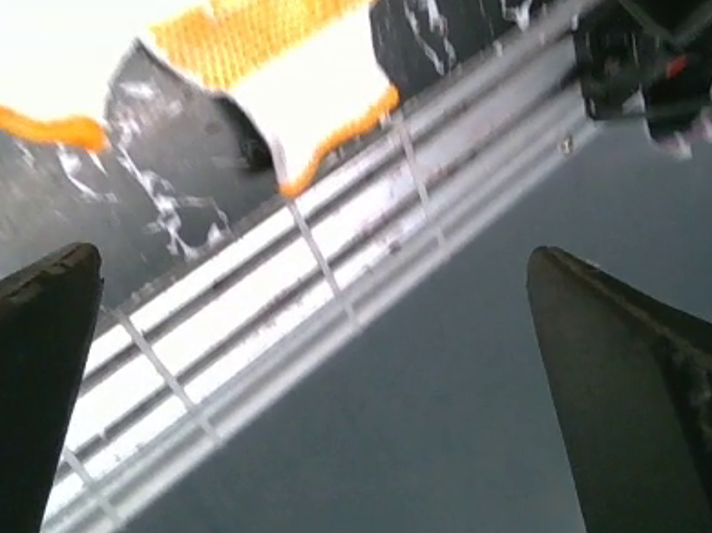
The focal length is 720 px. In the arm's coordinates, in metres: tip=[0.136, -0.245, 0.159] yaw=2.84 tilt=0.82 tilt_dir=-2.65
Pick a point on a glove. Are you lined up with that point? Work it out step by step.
Glove: pixel (280, 44)
Spot straight below the gripper: (80, 124)
Error right in the picture: about 0.082 m
Error up in the picture: about 0.022 m
Picture right, in the arm's axes = (cos(yaw), sin(yaw)) = (cos(2.84), sin(2.84)) = (-0.955, 0.297)
Picture up, in the arm's axes = (-sin(yaw), cos(yaw)) = (-0.297, -0.955)
Move = error right * picture right + error up * picture up = 0.082 * (-0.955, 0.297) + 0.022 * (-0.297, -0.955) = (-0.085, 0.003) m
Target = tip + move = (0.136, -0.245) + (-0.085, 0.003) = (0.051, -0.242) m
Length of the move = sqrt((-0.085)^2 + 0.003^2) = 0.085 m
Lined up (within 0.02 m)? 0.085 >= 0.02, so no
